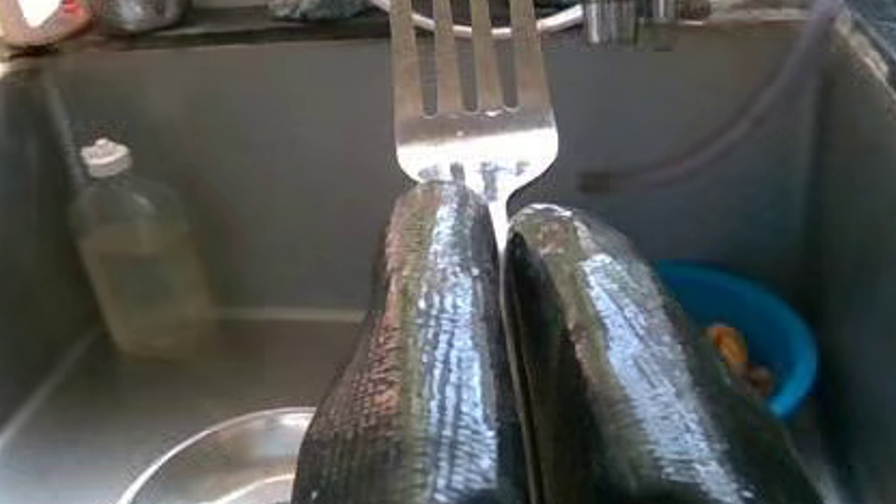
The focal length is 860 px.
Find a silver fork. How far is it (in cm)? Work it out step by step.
Pixel: (492, 145)
Endpoints: (394, 89), (544, 72)
Apparent span = √((544 - 394)² + (89 - 72)²) = 151 px
True span ≈ 2.4 cm
Distance = focal length · true span / apparent span = 860 · 2.4 / 151 = 13.7 cm
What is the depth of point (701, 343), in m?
0.067
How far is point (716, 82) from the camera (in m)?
0.497
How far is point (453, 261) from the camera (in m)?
0.076
